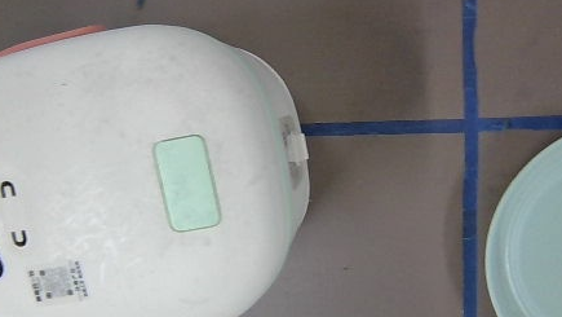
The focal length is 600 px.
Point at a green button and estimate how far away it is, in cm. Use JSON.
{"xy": [189, 192], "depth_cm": 29.0}
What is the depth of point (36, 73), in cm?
30.0
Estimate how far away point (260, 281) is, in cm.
30.4
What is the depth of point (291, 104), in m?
0.419
